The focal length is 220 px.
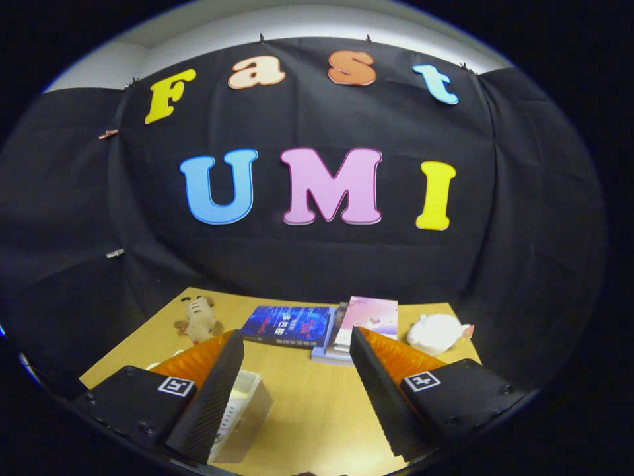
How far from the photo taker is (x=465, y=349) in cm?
48.5

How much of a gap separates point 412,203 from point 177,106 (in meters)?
1.166

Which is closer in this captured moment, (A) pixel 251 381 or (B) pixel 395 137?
(A) pixel 251 381

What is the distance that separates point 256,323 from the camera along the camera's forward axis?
62.7 cm

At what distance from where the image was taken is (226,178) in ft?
2.584

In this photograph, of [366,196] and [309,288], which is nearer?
[366,196]

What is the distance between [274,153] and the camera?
2.454ft

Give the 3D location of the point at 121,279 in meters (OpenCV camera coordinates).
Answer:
(-1.090, 0.261, 0.827)

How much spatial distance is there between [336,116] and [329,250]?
0.605 metres

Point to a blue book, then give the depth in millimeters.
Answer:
(285, 325), 610 millimeters

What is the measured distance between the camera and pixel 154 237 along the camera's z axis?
2.987ft

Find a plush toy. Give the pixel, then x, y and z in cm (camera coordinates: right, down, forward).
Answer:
(200, 319), at (-39.2, 31.8, 61.1)

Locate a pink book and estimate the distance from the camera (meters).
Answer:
(366, 319), 0.586 meters

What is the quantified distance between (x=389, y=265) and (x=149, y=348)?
0.997m

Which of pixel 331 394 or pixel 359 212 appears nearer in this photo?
pixel 331 394

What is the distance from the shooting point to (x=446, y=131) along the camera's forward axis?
0.671 metres

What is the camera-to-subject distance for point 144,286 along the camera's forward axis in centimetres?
93.7

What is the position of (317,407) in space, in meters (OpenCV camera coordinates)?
(0.016, 0.451, 0.355)

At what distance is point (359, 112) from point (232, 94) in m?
0.531

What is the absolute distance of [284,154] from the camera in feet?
2.452
